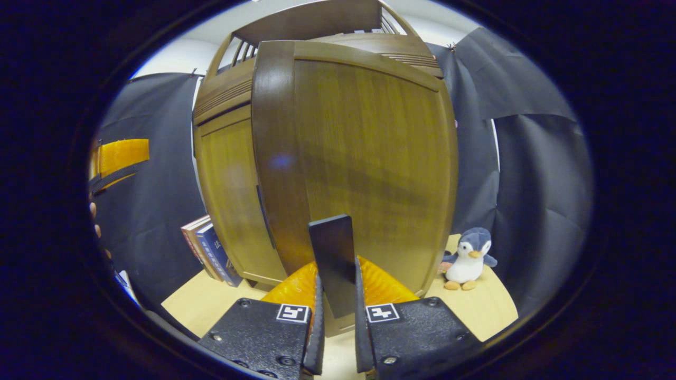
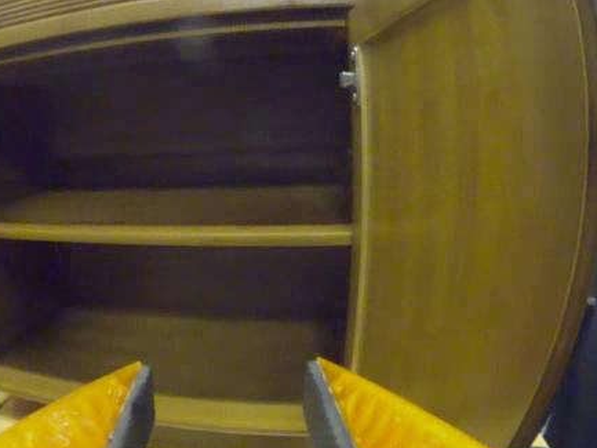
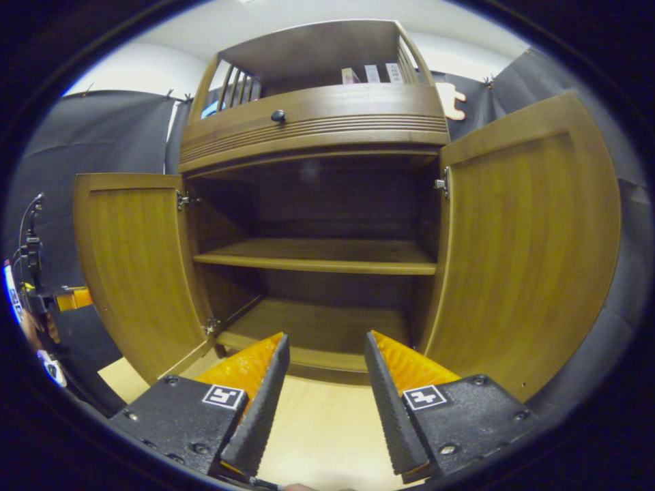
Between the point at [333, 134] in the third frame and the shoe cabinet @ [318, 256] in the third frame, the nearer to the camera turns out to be the point at [333, 134] in the third frame.
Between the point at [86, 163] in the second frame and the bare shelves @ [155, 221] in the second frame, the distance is 0.318 m.
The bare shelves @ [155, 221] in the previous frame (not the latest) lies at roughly 0.471 m from the camera.
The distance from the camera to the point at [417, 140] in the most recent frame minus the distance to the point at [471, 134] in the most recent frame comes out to 0.097 m.
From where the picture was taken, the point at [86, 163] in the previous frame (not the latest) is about 0.687 m away.
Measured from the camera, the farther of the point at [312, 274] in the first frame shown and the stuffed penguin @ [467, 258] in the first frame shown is the stuffed penguin @ [467, 258] in the first frame shown.
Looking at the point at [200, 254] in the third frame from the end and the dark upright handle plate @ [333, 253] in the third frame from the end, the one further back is the point at [200, 254] in the third frame from the end.
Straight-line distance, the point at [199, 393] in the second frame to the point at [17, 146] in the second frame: 0.521 m.
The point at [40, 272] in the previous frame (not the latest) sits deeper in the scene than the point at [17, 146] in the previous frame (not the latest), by 0.100 m.
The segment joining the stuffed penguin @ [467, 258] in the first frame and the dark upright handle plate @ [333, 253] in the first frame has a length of 0.450 m.
